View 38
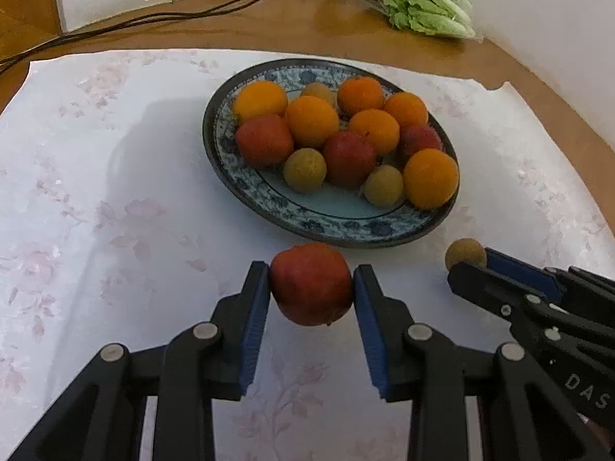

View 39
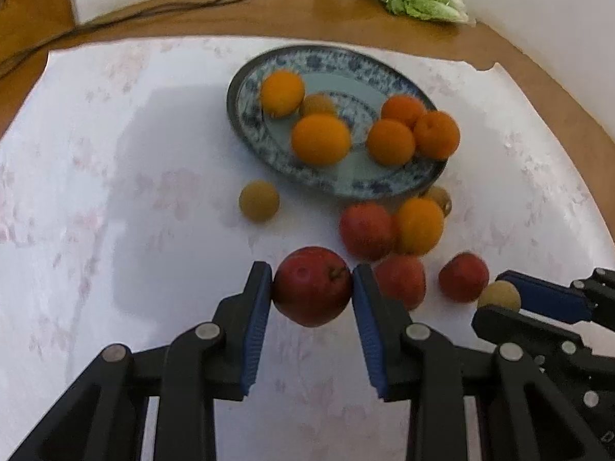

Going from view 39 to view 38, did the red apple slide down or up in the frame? up
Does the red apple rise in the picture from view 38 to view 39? no
